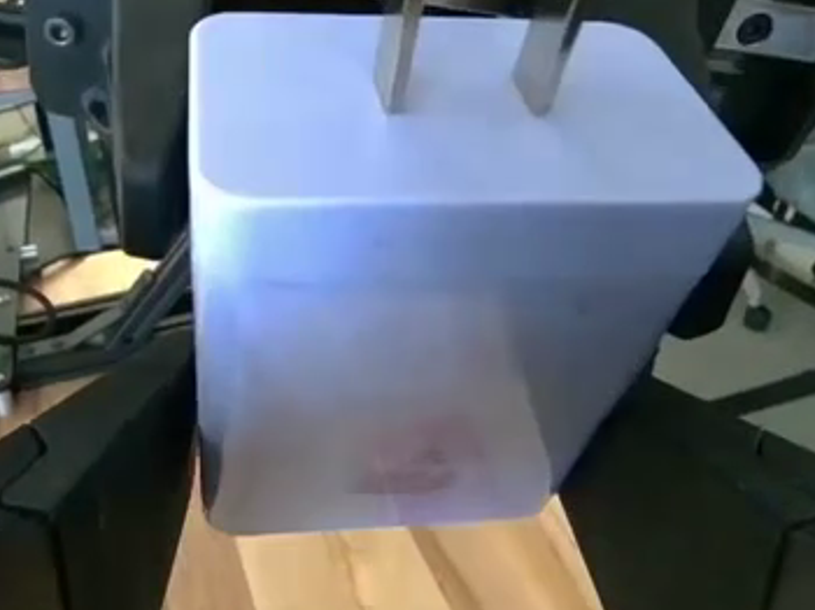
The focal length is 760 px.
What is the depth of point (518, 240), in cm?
6.2
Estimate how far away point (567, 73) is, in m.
0.07
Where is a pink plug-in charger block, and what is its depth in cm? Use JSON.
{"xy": [455, 250], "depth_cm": 6.2}
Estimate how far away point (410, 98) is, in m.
0.07
